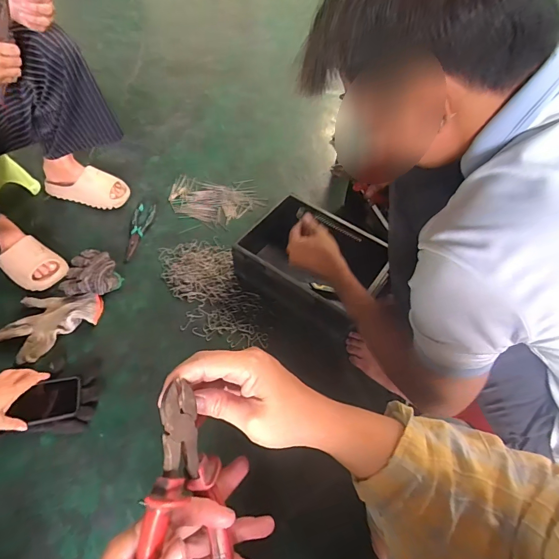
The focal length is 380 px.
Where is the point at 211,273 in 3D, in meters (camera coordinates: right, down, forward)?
(-0.173, -0.015, 0.968)

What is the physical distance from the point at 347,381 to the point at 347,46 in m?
0.667

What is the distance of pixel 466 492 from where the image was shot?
0.909 feet

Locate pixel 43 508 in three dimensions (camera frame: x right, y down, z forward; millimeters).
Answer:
(-400, 388, 640)

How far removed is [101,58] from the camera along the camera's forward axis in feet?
5.347

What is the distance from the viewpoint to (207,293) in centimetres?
94.7

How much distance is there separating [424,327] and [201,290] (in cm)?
63.2

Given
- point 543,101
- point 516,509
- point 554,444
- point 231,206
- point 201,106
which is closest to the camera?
point 516,509

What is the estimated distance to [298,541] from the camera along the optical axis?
61.7 cm

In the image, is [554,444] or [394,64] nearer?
[394,64]

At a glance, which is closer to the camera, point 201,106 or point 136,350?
point 136,350

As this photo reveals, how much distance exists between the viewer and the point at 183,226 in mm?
1075

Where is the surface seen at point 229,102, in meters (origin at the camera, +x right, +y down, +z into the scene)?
(-0.188, -0.667, 1.424)

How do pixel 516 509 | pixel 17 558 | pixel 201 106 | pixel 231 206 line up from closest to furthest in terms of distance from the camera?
pixel 516 509
pixel 17 558
pixel 231 206
pixel 201 106

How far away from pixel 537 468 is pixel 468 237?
0.647 feet

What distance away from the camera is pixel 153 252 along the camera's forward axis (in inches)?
39.41

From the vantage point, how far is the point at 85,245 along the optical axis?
998mm

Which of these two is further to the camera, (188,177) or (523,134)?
(188,177)

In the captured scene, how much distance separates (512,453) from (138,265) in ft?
2.905

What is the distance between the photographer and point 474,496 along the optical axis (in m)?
0.275

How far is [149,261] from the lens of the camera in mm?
985

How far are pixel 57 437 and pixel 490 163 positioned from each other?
0.829 meters

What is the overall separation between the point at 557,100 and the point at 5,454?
3.144 ft
